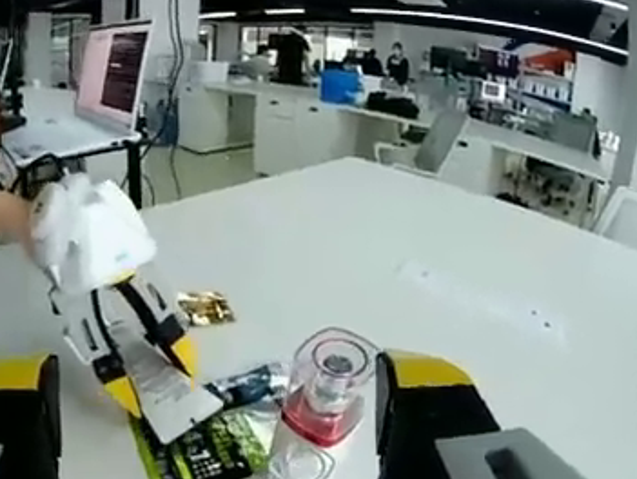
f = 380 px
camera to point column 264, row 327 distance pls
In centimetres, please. About 44.6 cm.
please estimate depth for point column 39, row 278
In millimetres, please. About 427 mm.
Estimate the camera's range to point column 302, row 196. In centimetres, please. About 87.1 cm.
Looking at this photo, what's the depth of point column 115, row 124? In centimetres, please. About 69.2 cm.
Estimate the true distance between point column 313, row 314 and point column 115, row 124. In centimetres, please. About 57.0 cm.
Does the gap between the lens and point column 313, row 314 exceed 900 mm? No.
